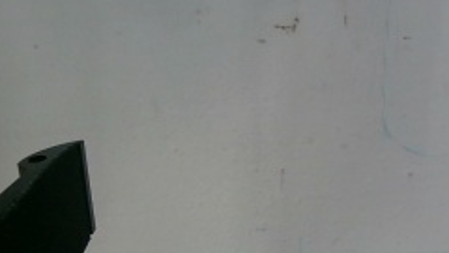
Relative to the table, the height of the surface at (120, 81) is 0 cm.
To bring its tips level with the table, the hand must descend 15 cm.
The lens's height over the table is 25 cm.
